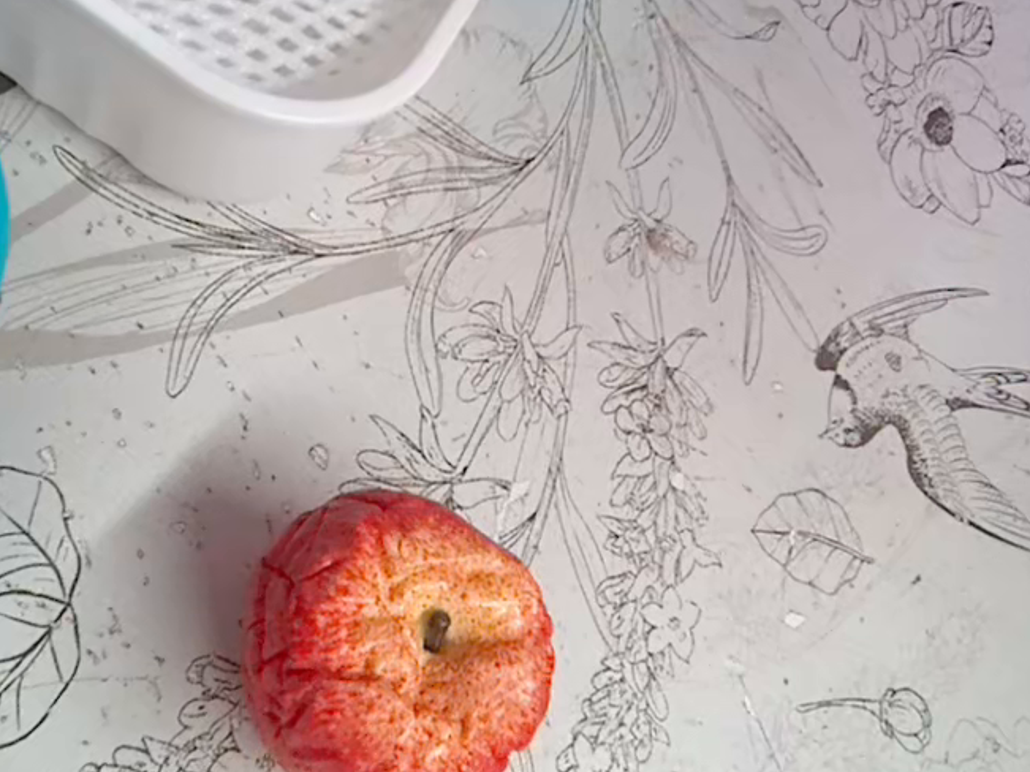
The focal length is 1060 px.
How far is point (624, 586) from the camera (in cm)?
31.6
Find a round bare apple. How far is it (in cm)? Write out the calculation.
Pixel: (397, 625)
Opposite edges: (263, 563), (517, 751)
Size in pixels = sqrt((517 - 263)^2 + (751 - 563)^2) = 316 px
Actual size ≈ 6.4 cm
Depth = focal length * actual size / size in pixels = 1060 * 6.4 / 316 = 21.5 cm
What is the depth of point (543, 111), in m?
0.368
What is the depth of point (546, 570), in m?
0.307
